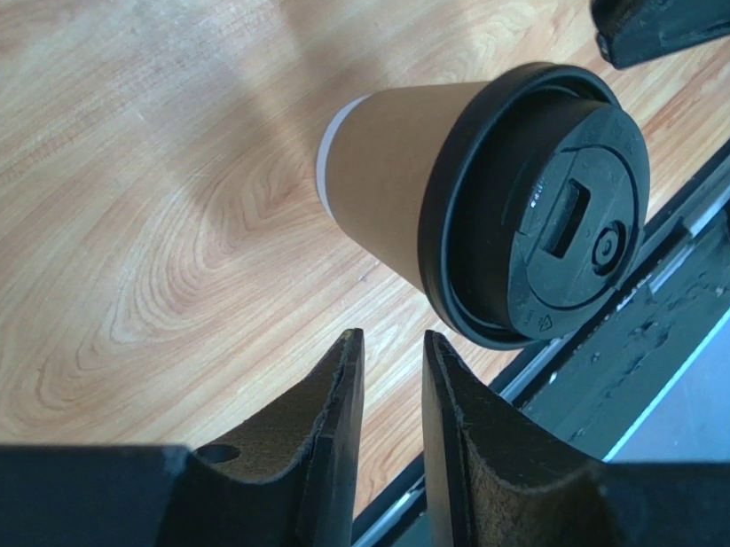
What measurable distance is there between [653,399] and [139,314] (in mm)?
402

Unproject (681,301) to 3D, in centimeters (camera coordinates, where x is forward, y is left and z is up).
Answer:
(42.9, -24.4, -2.2)

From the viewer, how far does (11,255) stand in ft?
0.600

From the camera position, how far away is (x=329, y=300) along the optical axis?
0.835 feet

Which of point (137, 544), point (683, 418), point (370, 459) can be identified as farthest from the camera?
point (683, 418)

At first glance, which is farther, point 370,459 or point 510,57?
point 370,459

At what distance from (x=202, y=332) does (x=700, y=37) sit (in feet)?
0.620

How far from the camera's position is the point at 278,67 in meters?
0.210

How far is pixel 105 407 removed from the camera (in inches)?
8.45

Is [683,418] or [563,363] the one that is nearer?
[563,363]

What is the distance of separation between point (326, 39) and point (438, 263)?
11.0 centimetres

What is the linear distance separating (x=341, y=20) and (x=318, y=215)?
0.075m

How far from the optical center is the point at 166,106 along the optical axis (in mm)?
194

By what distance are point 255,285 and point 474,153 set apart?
0.376 feet

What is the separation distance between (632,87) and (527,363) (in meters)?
0.176

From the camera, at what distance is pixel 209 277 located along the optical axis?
22.1 centimetres

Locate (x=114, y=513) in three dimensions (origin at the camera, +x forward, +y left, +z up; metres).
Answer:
(0.032, 0.014, -0.013)

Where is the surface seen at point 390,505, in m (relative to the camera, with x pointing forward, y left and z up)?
(0.324, -0.015, -0.131)

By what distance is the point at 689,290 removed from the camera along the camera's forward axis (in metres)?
0.432

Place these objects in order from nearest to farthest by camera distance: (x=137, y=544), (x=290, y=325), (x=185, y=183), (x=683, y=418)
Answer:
(x=137, y=544) < (x=185, y=183) < (x=290, y=325) < (x=683, y=418)

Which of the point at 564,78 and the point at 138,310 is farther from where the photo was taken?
the point at 138,310

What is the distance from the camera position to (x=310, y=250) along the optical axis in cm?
24.1

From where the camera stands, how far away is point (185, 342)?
0.734 feet
